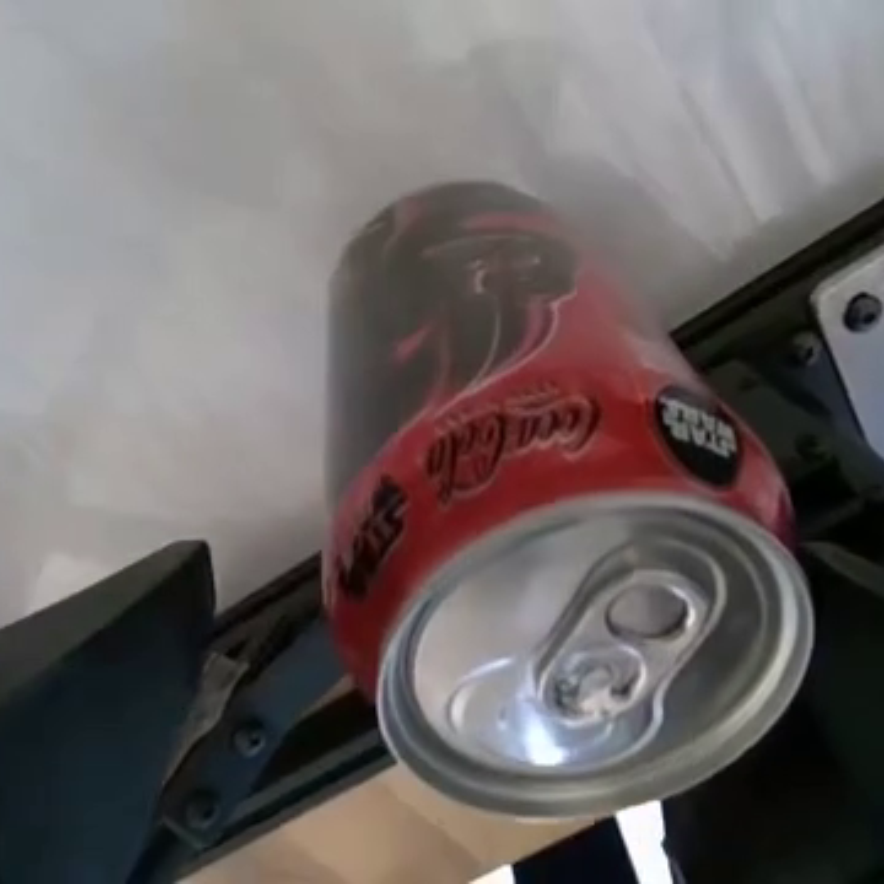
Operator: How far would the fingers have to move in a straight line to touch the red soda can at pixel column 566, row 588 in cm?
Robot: 1.0 cm
